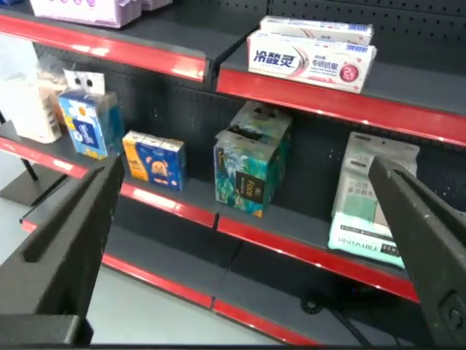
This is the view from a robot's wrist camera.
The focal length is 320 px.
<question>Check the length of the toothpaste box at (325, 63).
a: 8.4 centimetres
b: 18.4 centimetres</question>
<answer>b</answer>
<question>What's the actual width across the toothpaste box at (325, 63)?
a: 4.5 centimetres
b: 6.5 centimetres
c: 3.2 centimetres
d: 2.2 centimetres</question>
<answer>b</answer>
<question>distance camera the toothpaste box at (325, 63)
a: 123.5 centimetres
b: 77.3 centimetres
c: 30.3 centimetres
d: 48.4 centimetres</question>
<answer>d</answer>
